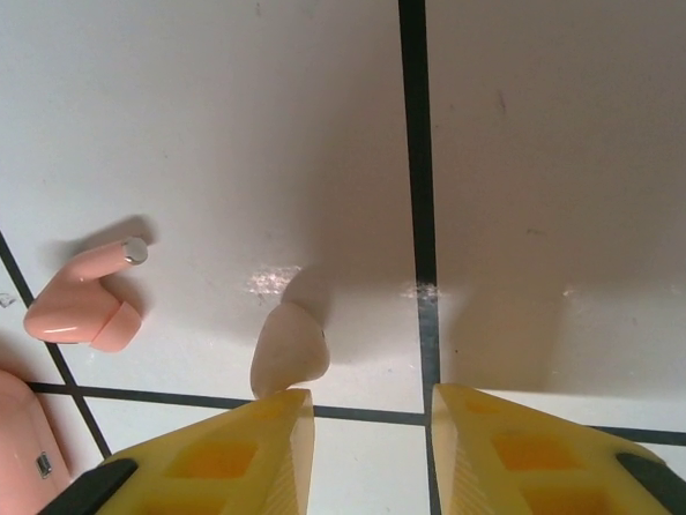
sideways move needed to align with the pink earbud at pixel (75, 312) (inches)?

left 2.5 in

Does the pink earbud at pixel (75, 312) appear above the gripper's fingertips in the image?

yes

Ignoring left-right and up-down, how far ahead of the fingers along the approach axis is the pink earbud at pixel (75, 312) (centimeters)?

1.1 cm

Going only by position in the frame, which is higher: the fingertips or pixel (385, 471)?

the fingertips

